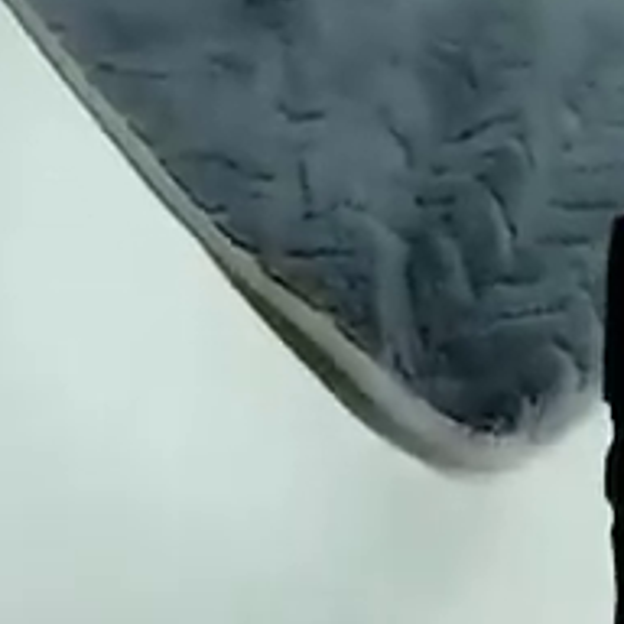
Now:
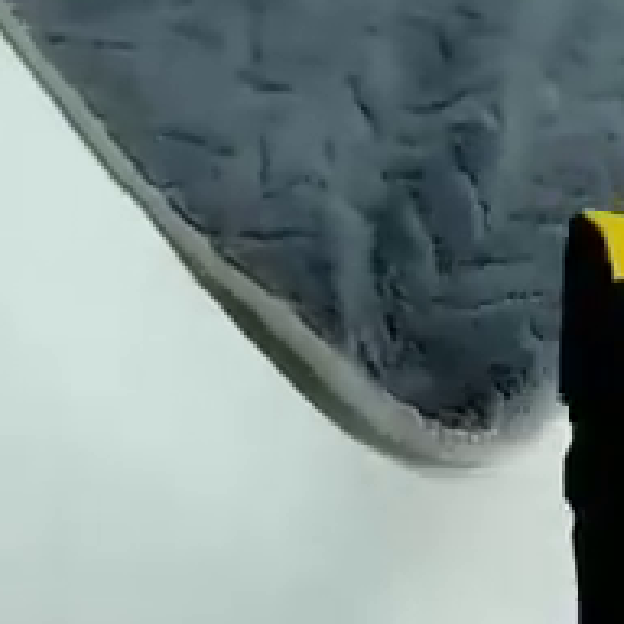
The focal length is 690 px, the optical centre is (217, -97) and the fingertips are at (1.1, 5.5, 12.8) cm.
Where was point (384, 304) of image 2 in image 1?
[418, 318]
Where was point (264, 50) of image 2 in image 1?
[298, 81]
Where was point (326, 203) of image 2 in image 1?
[364, 224]
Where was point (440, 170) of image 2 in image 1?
[470, 195]
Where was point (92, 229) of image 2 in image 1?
[141, 246]
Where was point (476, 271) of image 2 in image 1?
[503, 288]
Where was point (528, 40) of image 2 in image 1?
[548, 71]
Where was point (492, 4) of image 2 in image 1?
[511, 36]
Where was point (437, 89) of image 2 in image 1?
[463, 119]
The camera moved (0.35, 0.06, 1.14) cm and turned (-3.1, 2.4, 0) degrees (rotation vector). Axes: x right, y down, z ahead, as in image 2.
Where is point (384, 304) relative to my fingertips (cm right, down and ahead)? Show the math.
Match in image 1: (418, 318)
Lens distortion: too large to triangulate
Depth ≈ 13.2 cm
Right of the camera ≈ 3.7 cm
Down from the camera ≈ 9.0 cm
Offset = (right, down, depth) - fingertips = (3.7, 9.0, 13.2) - (1.1, 5.5, 12.8) = (2.6, 3.5, 0.4) cm
Would closing now pinch that exact spot? no
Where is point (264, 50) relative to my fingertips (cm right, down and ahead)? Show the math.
Match in image 1: (298, 81)
Lens distortion: small
Corrected for the turn = (298, 81) rotated by (3.1, -2.4, 0) degrees = (268, 41)
Disparity in y = 41 - 50 = -9 px, too small to triangulate
Depth ≈ 21.3 cm
Right of the camera = (x - centre x) × depth / focal length = (264 - 217) × 21.3 / 690 = 1.5 cm
Down from the camera = (y - centre y) × depth / focal length = (50 - (-97)) × 21.3 / 690 = 4.5 cm
Offset = (right, down, depth) - fingertips = (1.5, 4.5, 21.3) - (1.1, 5.5, 12.8) = (0.4, -1.0, 8.5) cm
Would closing now pinch that exact spot? no
